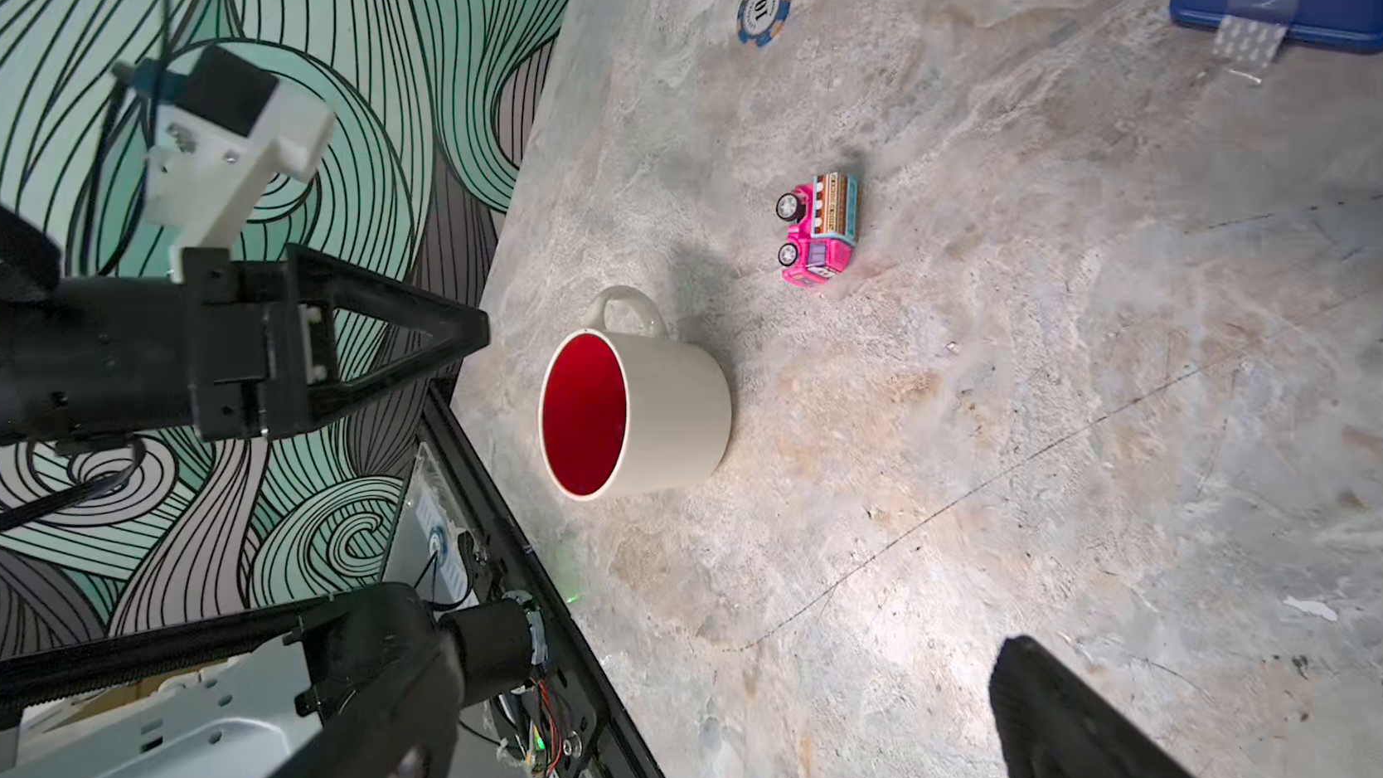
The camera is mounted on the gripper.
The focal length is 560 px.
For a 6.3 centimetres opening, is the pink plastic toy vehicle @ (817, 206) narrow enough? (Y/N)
Y.
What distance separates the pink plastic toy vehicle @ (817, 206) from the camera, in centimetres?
27.8 centimetres.
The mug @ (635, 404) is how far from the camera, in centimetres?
28.0 centimetres.
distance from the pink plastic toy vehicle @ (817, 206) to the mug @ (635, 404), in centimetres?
12.9 centimetres.
